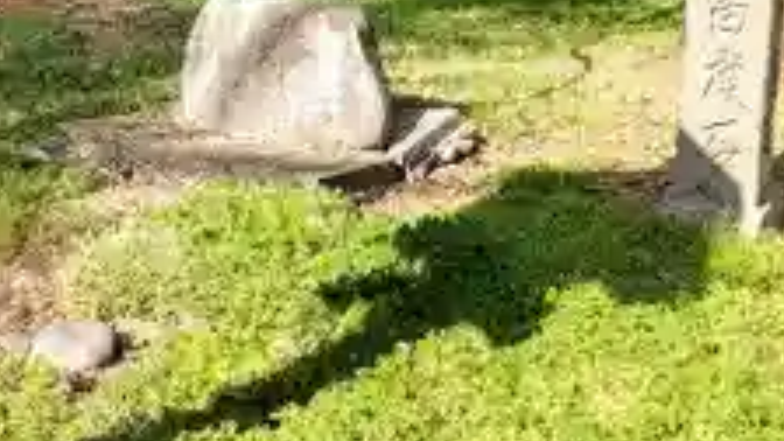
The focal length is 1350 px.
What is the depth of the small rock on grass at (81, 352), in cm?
556.6
